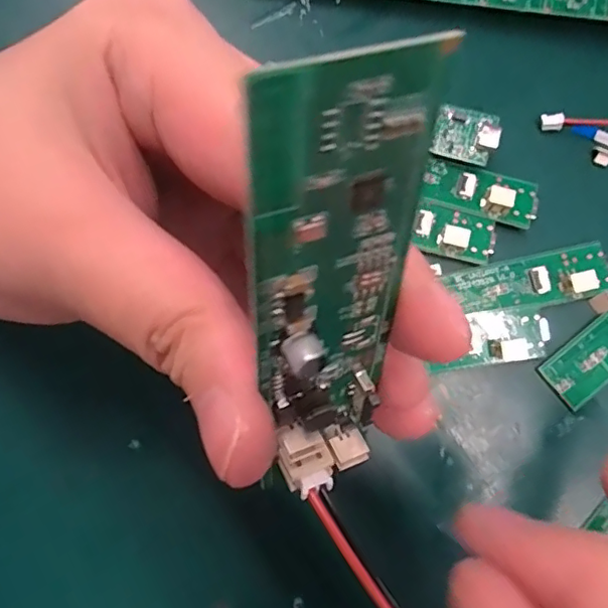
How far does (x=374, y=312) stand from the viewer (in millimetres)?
83

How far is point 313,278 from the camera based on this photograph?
0.07 meters

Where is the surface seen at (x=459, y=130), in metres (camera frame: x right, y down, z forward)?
(0.053, -0.059, 0.194)

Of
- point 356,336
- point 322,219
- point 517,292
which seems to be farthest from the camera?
point 517,292

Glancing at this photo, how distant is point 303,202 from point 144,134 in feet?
0.16

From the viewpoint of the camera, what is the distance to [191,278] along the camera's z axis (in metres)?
0.09

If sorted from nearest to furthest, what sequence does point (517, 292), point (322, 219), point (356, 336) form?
1. point (322, 219)
2. point (356, 336)
3. point (517, 292)

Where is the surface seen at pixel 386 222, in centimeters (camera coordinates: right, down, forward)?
(1.0, -1.0, 6.9)

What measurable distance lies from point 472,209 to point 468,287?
0.086 feet

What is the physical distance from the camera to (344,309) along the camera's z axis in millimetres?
79

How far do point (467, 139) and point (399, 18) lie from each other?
54 mm

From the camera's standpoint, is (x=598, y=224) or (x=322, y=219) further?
(x=598, y=224)

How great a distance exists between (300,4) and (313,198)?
179 mm

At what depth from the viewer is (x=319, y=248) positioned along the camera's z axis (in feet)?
0.22

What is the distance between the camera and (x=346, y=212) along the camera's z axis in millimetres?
65

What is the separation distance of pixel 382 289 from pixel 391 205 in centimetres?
1.6

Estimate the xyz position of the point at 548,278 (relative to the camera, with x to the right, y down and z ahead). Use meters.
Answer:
(0.080, -0.008, 0.188)

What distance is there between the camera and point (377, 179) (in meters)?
0.06

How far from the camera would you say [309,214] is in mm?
63

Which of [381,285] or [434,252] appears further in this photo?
[434,252]

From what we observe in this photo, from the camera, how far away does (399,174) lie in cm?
6.4

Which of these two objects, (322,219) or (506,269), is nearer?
(322,219)

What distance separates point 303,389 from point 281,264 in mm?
29
